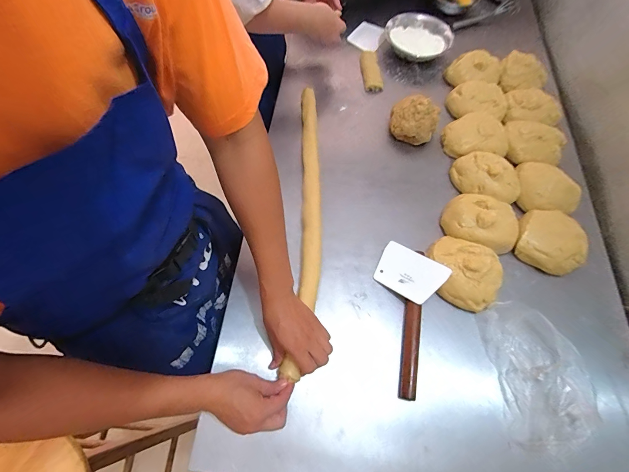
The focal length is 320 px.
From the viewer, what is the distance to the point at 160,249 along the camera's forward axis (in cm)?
39.1

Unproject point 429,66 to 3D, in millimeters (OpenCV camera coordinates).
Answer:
(327, -480, 928)

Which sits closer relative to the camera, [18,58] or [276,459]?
[18,58]

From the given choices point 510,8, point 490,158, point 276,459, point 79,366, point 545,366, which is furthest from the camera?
point 510,8

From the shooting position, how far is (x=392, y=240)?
66.8 cm

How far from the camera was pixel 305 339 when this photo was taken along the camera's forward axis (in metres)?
0.504

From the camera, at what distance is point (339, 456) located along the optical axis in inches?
19.41

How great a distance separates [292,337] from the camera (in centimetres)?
49.9

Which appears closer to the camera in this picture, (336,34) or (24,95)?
(24,95)

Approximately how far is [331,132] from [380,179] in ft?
0.591

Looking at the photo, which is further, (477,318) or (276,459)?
(477,318)

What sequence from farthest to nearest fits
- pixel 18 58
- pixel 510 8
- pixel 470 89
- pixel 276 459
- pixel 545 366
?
1. pixel 510 8
2. pixel 470 89
3. pixel 545 366
4. pixel 276 459
5. pixel 18 58

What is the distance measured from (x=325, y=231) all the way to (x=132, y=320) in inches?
15.40

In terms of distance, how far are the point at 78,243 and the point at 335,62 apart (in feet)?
2.915

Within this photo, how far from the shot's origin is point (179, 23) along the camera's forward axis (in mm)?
289

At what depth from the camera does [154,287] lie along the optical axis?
0.419 metres

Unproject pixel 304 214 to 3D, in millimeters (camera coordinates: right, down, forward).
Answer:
(-23, -44, 677)

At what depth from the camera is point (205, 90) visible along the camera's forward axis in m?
0.340

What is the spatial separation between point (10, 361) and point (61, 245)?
201 millimetres

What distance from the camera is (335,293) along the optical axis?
0.624m

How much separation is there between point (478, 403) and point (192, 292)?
0.528m

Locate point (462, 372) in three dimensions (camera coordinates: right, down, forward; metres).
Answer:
(0.267, 0.248, 0.571)

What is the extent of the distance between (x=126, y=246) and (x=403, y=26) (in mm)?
989
